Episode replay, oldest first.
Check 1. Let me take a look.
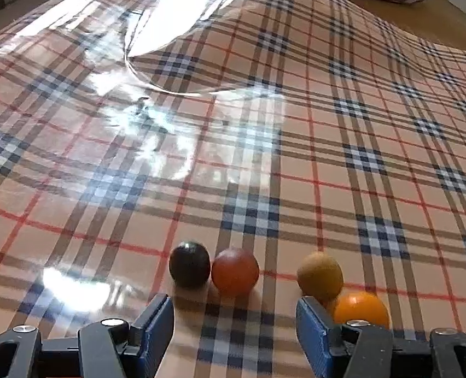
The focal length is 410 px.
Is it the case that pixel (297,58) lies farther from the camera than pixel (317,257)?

yes

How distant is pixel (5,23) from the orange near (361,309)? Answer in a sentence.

Taking depth into account, the orange near (361,309) and pixel (5,23) are 176.9 cm apart.

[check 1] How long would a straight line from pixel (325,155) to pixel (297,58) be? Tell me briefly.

Pixel (325,155) and pixel (297,58) sit about 19.3 cm from each other.

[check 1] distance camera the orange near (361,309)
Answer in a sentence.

Looking through the camera, the orange near (361,309) is about 20.4 cm away.

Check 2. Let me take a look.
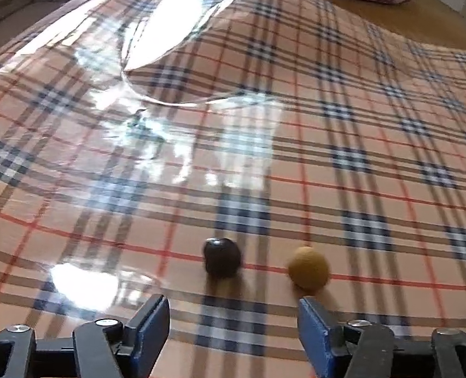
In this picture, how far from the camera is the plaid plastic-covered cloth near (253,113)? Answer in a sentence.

In camera coordinates, the plaid plastic-covered cloth near (253,113) has a depth of 42.9 cm.

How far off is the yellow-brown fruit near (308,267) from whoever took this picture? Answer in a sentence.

The camera depth at the yellow-brown fruit near (308,267) is 25.0 cm.

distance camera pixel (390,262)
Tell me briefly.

The camera is separated from pixel (390,262) by 28.6 cm.

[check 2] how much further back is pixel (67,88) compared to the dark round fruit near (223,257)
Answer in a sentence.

Relative to the camera, pixel (67,88) is deeper than the dark round fruit near (223,257) by 14.0 cm.

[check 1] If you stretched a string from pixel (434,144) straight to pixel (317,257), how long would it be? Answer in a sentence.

The segment joining pixel (434,144) and pixel (317,257) has a length of 26.3 cm.

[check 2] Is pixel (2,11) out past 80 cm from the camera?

yes

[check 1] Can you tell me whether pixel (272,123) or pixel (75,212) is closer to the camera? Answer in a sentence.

From the camera's viewpoint, the closer of pixel (272,123) and pixel (75,212) is pixel (75,212).

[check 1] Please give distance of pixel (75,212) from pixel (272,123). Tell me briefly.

From pixel (75,212) to pixel (272,123) it is 20.6 cm.

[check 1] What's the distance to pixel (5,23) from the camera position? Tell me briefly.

Pixel (5,23) sits 142.0 cm from the camera.

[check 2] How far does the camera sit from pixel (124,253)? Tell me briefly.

The image puts pixel (124,253) at a depth of 26.4 cm.

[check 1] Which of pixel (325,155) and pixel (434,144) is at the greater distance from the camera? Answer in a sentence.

Measured from the camera, the farther of pixel (325,155) and pixel (434,144) is pixel (434,144).

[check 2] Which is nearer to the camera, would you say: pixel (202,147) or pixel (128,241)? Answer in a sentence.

When pixel (202,147) and pixel (128,241) are compared by distance to the camera, the closer is pixel (128,241).

